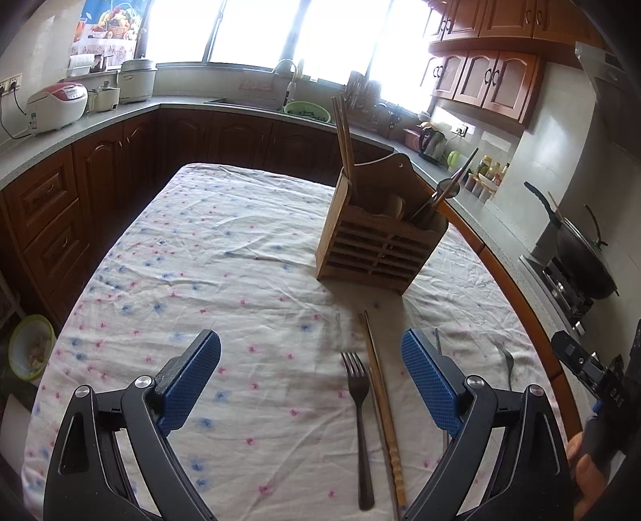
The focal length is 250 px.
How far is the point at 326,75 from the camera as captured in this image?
1.559 meters

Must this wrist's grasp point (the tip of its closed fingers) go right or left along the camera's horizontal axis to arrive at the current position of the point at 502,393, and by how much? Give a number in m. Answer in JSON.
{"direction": "right", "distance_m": 0.067}

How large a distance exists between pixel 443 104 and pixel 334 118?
0.996m

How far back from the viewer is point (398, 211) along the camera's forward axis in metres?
0.279

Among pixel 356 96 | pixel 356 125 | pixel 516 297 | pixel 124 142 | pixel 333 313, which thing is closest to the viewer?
pixel 333 313

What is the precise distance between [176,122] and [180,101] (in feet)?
0.505

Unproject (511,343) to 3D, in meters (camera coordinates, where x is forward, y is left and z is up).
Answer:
(0.334, -0.386, -0.152)

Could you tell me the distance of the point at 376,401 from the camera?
219mm

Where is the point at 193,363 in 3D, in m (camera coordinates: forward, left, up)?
(0.083, 0.044, -0.039)

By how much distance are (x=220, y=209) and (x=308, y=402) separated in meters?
0.334

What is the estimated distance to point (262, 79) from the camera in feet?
4.655

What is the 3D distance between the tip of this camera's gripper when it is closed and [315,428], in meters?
0.125

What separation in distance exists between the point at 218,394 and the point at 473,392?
198mm

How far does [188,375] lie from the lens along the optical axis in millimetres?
78

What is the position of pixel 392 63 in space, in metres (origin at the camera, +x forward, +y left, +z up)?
(1.474, -0.705, 1.671)

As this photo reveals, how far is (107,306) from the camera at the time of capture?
207mm

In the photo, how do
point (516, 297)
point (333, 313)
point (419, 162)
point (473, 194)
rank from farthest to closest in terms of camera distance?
point (419, 162), point (473, 194), point (516, 297), point (333, 313)

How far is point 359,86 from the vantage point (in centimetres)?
136.6

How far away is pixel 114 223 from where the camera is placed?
97.4 cm

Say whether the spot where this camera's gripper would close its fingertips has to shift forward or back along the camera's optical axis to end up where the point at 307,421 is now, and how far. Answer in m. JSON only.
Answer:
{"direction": "forward", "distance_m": 0.059}

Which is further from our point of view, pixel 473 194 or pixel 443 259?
pixel 473 194

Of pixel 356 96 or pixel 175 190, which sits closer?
pixel 175 190

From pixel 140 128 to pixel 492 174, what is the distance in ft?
6.367

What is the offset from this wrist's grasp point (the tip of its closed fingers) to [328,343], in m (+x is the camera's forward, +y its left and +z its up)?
(0.132, -0.022, -0.053)

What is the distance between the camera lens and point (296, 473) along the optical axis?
0.148 metres

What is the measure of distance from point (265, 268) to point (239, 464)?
238 millimetres

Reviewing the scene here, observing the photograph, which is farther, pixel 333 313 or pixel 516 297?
pixel 516 297
